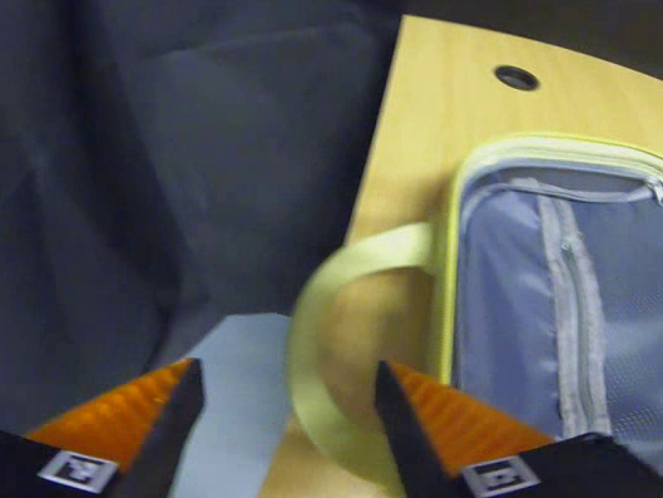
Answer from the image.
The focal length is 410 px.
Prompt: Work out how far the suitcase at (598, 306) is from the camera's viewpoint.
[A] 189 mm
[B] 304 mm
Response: [A] 189 mm

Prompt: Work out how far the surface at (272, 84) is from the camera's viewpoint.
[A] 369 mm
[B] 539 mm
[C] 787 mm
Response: [B] 539 mm

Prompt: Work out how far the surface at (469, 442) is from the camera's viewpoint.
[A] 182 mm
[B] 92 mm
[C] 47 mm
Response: [B] 92 mm

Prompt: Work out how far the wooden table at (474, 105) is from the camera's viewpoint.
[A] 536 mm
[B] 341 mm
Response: [B] 341 mm

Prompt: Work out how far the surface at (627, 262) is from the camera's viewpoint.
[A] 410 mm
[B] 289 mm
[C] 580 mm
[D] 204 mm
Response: [D] 204 mm

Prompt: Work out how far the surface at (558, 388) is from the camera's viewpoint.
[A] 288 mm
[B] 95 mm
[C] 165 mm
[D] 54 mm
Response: [C] 165 mm

